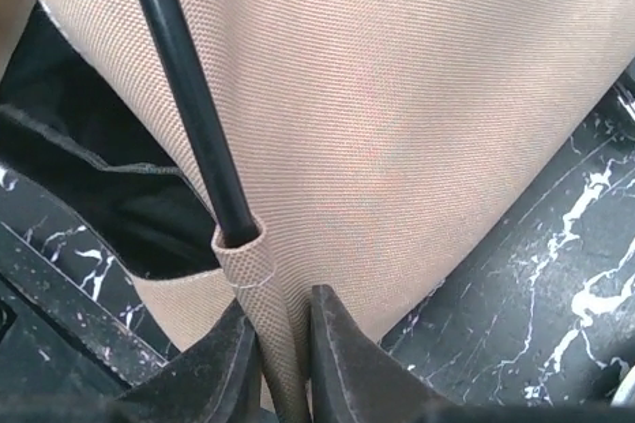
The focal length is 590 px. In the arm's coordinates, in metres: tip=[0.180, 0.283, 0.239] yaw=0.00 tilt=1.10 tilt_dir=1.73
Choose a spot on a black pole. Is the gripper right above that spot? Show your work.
Black pole: pixel (172, 53)
Spot straight below the gripper: (287, 301)
Error right in the picture ≈ 0.002 m
Error up in the picture ≈ 0.035 m
Picture right, in the arm's axes = (cos(yaw), sin(yaw)) = (cos(0.00), sin(0.00)) = (1.000, 0.000)
Picture up, in the arm's axes = (-sin(yaw), cos(yaw)) = (0.000, 1.000)
Move = error right × picture right + error up × picture up = 0.002 × (1.000, 0.000) + 0.035 × (0.000, 1.000) = (0.002, 0.035) m
Target = tip + move = (0.180, 0.283) + (0.002, 0.035) = (0.182, 0.318) m
Distance to move = √(0.002² + 0.035²) = 0.035 m
Lined up (within 0.02 m)? 0.035 ≥ 0.02, so no
